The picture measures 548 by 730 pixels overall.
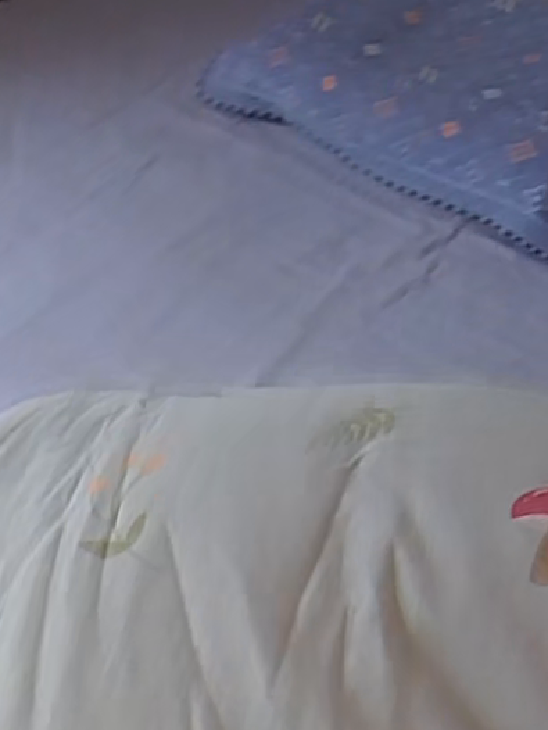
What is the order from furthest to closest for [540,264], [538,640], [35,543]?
[540,264]
[35,543]
[538,640]

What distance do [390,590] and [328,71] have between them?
4.214ft

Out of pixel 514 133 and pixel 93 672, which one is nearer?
pixel 93 672

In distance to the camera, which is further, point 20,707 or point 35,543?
point 35,543

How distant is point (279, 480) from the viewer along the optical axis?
1.404 ft

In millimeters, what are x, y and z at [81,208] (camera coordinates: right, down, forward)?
(-313, -254, 1502)

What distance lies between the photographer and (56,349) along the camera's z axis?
1252 millimetres

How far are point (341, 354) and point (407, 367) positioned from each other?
97 millimetres

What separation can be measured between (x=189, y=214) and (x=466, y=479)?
43.22 inches

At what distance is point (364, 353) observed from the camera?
119.3 cm

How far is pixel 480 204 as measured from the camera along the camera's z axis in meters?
1.30

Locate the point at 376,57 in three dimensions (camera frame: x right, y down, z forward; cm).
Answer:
(17.1, -51.1, 150.7)

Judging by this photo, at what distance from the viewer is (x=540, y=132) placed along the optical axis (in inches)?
50.08

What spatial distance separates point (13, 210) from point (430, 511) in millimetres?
1251

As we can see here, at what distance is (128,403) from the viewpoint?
523mm

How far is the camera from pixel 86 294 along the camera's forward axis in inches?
53.69

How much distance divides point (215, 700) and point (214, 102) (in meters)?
1.40

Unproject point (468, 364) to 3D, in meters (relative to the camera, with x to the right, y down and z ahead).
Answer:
(0.250, -0.001, 1.158)

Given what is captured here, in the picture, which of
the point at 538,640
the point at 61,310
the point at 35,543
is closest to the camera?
the point at 538,640

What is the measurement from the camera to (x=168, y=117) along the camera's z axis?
162.3cm

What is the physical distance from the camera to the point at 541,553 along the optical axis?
370 millimetres

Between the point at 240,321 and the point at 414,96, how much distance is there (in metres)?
0.46
